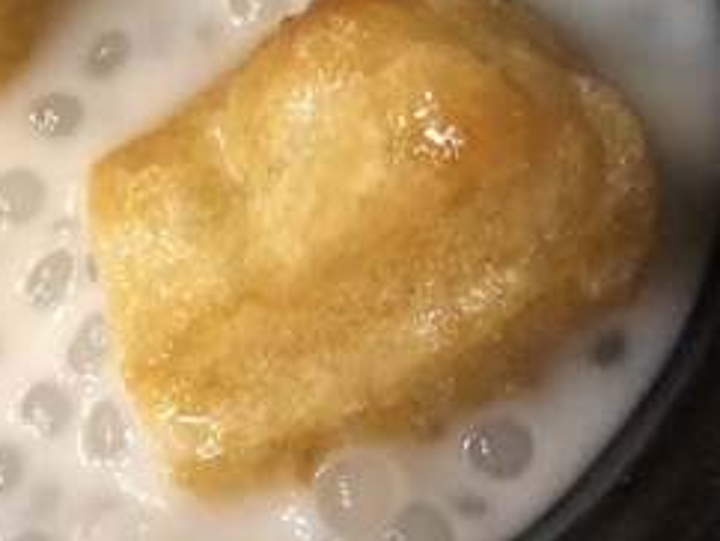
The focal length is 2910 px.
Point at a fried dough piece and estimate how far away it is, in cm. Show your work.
Position in the image: (364, 227)
Edges: (126, 376), (602, 84)
Size in pixels = √((602 − 126)² + (376 − 84)²) = 558 px
Real size ≈ 4.8 cm
Distance = focal length × real size ÷ size in pixels = 2910 × 4.8 ÷ 558 = 25.0 cm
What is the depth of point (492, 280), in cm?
24.8
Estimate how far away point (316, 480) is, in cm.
25.4
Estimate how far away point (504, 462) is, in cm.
25.3
